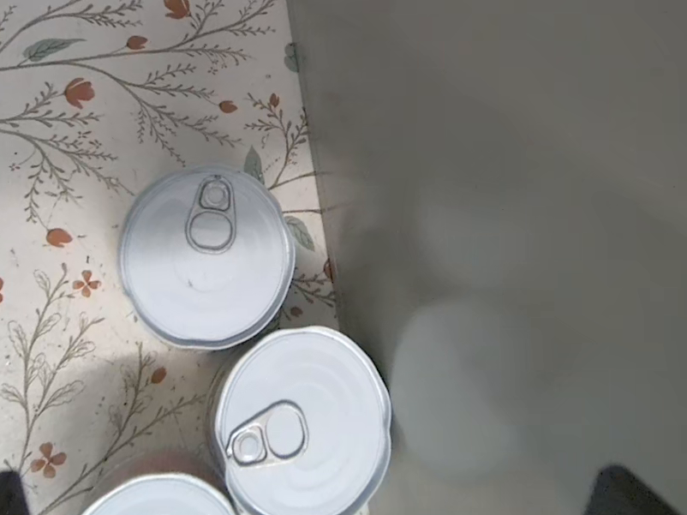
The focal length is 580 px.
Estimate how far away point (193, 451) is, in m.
0.281
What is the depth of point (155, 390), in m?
0.284
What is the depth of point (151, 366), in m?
0.286
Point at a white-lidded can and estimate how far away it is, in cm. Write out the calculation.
Position in the image: (304, 409)
Edges: (219, 454), (390, 402)
Apparent size = sqrt((390 - 219)^2 + (454 - 402)^2) = 179 px
Physical size: about 7.3 cm
Depth = focal length * physical size / apparent size = 580 * 7.3 / 179 = 23.7 cm
